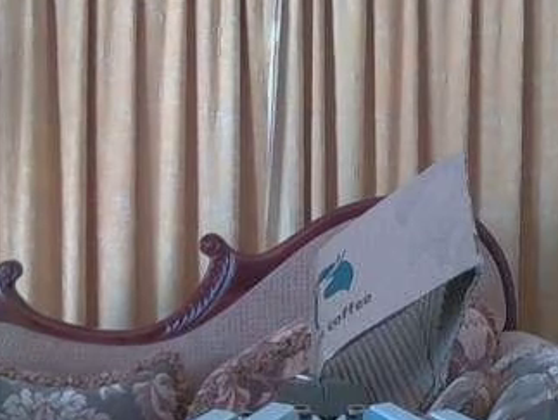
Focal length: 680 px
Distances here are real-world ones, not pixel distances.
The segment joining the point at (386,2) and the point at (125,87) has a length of 0.96 metres.
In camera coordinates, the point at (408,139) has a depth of 2.39 metres.
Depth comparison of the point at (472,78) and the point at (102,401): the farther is the point at (472,78).
